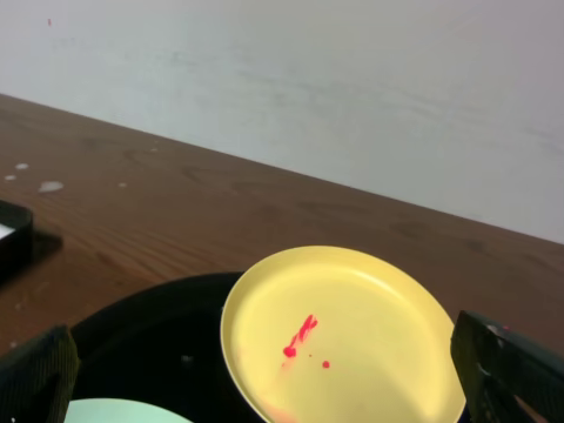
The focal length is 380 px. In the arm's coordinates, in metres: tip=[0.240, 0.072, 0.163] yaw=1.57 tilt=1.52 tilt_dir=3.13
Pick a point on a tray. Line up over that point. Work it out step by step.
Tray: at (150, 335)
Where the gripper would land: below the image
Offset right in the image ≈ -0.063 m
Offset up in the image ≈ 0.153 m
Image right, in the arm's axes = (cos(yaw), sin(yaw)) = (cos(1.57), sin(1.57)) = (0.001, 1.000)
Image up, in the arm's axes = (-sin(yaw), cos(yaw)) = (-1.000, 0.001)
Move = offset right × image right + offset up × image up = -0.063 × (0.001, 1.000) + 0.153 × (-1.000, 0.001) = (-0.153, -0.063) m
New position = tip + move = (0.240, 0.072) + (-0.153, -0.063) = (0.087, 0.009) m
Distance to move = √((-0.153)² + (-0.063)²) = 0.165 m
Lined up before moving (within 0.02 m)? 0.165 ≥ 0.02, so no
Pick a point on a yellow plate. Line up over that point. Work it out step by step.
Yellow plate: at (351, 329)
Where the gripper would land: below the image
Offset right in the image ≈ 0.100 m
Offset up in the image ≈ 0.166 m
Image right, in the arm's axes = (cos(yaw), sin(yaw)) = (cos(1.57), sin(1.57)) = (0.001, 1.000)
Image up, in the arm's axes = (-sin(yaw), cos(yaw)) = (-1.000, 0.001)
Move = offset right × image right + offset up × image up = 0.100 × (0.001, 1.000) + 0.166 × (-1.000, 0.001) = (-0.166, 0.100) m
New position = tip + move = (0.240, 0.072) + (-0.166, 0.100) = (0.074, 0.172) m
Distance to move = √((-0.166)² + 0.100²) = 0.194 m
Lined up before moving (within 0.02 m)? 0.194 ≥ 0.02, so no
